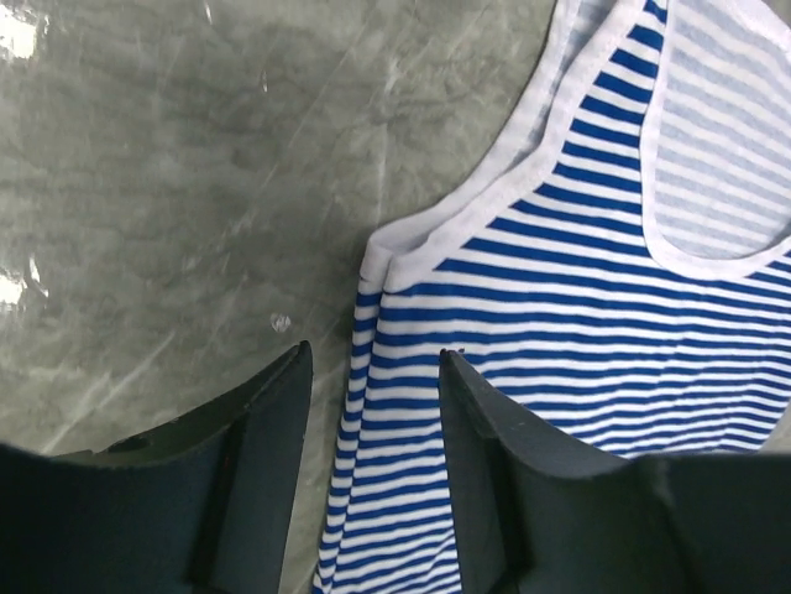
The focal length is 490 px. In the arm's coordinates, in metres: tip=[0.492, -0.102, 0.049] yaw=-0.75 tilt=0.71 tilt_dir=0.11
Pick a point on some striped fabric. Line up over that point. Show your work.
Striped fabric: at (644, 345)
Where the gripper would land: (334, 320)
Offset right in the picture ≈ 0.182 m
Offset up in the picture ≈ -0.050 m
Picture right, in the arm's axes = (cos(yaw), sin(yaw)) = (cos(-0.75), sin(-0.75)) = (0.732, -0.682)
Picture up, in the arm's axes = (-sin(yaw), cos(yaw)) = (0.682, 0.732)
Move = offset right × picture right + offset up × picture up = 0.182 × (0.732, -0.682) + (-0.050) × (0.682, 0.732) = (0.099, -0.161) m
Goal = tip + move = (0.492, -0.102) + (0.099, -0.161) = (0.591, -0.263) m
Distance to move = √(0.099² + (-0.161)²) = 0.189 m
Lined up before the move (within 0.02 m)? 0.189 ≥ 0.02, so no
